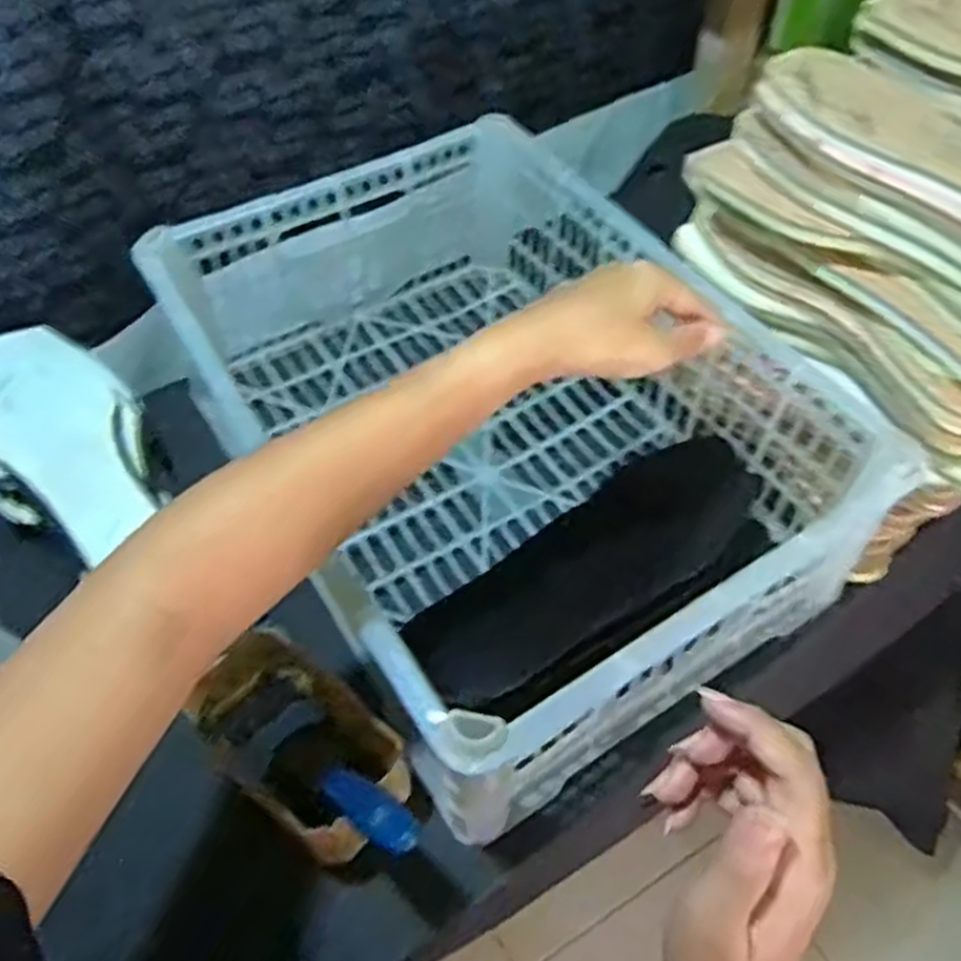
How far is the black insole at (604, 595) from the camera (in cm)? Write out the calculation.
Edge pixels: (435, 690), (758, 478)
True size ≈ 24.0 cm
Size in pixels = sqrt((758 - 435)^2 + (690 - 478)^2) = 386 px
Focal length ≈ 810 px
Distance from the camera = focal length * true size / size in pixels = 810 * 24.0 / 386 = 50.4 cm
